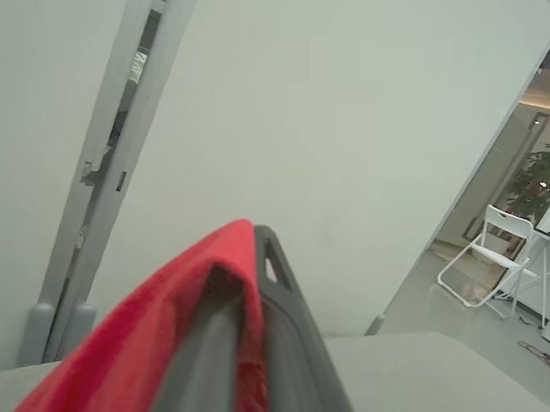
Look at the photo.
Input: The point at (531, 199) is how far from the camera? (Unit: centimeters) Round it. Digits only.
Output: 378
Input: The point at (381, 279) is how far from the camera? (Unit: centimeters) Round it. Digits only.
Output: 115
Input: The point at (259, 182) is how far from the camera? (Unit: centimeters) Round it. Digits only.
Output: 72
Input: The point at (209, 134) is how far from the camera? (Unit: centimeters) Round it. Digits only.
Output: 62
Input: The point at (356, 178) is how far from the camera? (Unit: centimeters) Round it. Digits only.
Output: 88
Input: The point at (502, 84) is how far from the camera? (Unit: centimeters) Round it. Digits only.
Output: 102
